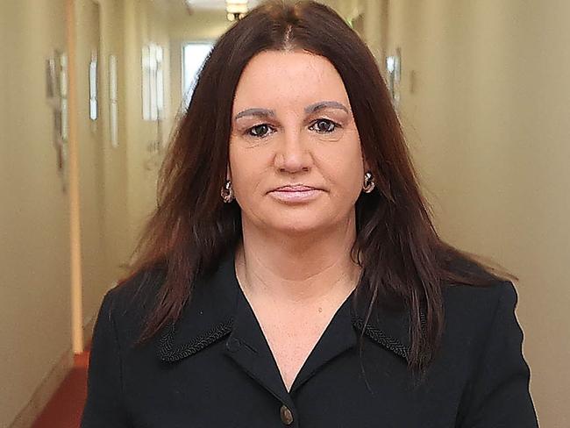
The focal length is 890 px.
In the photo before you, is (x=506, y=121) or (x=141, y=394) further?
(x=506, y=121)

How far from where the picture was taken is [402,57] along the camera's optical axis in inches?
198

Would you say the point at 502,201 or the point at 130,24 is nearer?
the point at 502,201

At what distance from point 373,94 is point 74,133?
3.88 m

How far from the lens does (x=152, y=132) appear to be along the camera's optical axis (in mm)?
8930

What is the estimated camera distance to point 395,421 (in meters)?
1.16

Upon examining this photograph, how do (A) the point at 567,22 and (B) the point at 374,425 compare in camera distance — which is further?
(A) the point at 567,22

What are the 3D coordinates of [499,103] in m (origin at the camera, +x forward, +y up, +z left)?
(3.08, 0.38, -0.74)

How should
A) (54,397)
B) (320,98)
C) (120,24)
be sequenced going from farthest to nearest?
1. (120,24)
2. (54,397)
3. (320,98)

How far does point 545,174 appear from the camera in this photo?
2.55 meters

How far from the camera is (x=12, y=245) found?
3373 mm

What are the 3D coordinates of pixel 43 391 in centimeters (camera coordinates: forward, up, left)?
(394, -78, 107)

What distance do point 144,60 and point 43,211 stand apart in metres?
4.37

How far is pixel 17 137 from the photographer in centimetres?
347

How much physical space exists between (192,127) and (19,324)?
2.51 m

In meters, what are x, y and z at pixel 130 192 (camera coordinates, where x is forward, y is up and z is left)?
(7.43, 0.18, 1.29)

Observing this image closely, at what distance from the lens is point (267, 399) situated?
118cm

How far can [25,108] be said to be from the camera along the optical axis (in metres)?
3.63

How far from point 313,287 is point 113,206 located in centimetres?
536

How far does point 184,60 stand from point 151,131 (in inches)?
55.9

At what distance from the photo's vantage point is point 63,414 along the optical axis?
3.87 m

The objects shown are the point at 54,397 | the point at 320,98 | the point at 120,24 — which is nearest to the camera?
the point at 320,98

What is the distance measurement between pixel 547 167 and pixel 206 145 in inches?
61.4
